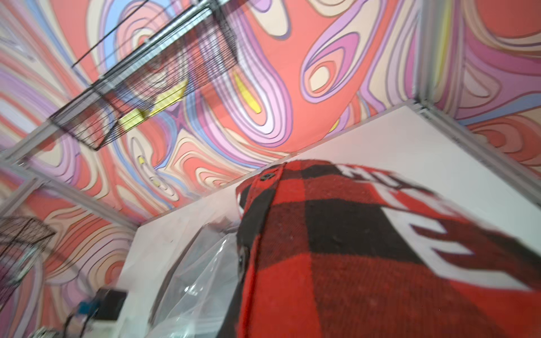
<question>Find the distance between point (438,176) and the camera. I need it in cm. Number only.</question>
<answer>42.3</answer>
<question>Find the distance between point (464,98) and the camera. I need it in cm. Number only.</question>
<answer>44.7</answer>
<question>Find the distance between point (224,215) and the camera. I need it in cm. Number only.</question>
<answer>64.3</answer>
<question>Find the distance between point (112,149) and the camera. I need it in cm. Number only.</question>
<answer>63.7</answer>
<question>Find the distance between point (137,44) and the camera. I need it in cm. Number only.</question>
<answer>46.0</answer>
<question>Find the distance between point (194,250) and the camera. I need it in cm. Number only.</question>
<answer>54.3</answer>
